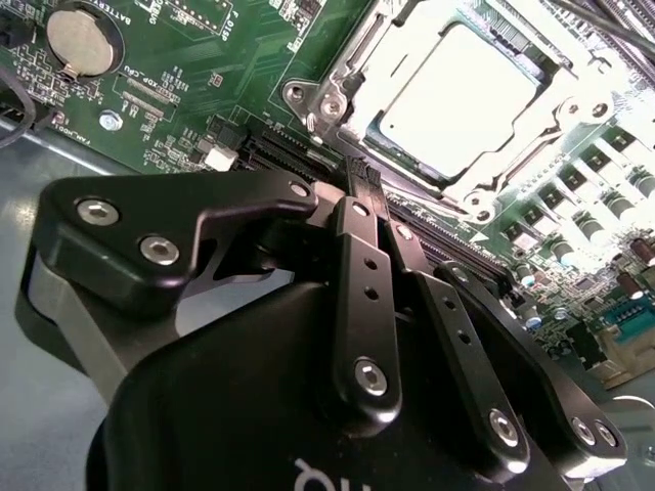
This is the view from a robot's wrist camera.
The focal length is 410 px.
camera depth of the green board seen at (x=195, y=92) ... 143 mm.
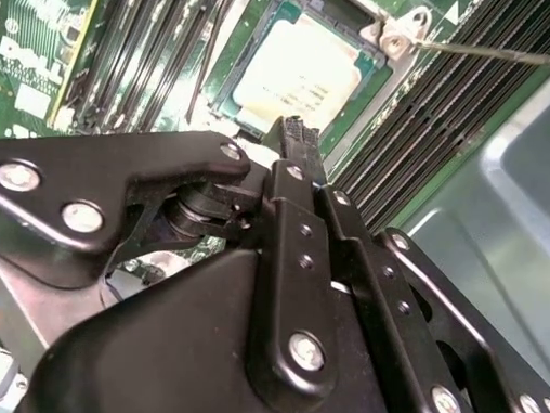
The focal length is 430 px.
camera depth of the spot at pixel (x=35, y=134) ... 196 mm.
